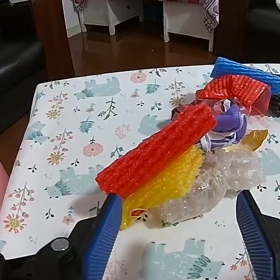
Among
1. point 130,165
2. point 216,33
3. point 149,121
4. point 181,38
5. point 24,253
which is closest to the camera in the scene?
point 130,165

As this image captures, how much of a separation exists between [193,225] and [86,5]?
215.4 centimetres

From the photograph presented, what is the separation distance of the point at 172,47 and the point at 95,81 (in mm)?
1413

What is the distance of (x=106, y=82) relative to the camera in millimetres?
364

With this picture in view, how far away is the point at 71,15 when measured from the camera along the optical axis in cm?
196.7

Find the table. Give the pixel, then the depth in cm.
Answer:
[82, 108], 33.3 cm

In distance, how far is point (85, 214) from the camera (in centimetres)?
21.8

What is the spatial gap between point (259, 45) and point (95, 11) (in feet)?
4.501

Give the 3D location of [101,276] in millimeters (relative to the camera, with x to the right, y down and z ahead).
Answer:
(-16, 51, 82)

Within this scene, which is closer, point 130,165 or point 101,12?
point 130,165

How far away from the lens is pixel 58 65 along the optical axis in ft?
4.025

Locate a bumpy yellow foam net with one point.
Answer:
(161, 184)

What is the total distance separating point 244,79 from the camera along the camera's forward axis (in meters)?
0.244

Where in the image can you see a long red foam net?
(158,153)

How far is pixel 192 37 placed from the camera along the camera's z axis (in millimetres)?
1728

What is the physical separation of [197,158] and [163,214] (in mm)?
50

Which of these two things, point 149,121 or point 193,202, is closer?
point 193,202

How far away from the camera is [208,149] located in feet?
0.704

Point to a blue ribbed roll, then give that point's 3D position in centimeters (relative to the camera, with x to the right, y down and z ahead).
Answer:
(241, 70), at (11.1, -7.7, 24.8)

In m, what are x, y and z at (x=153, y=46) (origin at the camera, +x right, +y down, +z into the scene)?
(0.084, -0.664, 1.683)

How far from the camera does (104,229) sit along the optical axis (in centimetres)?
9.5
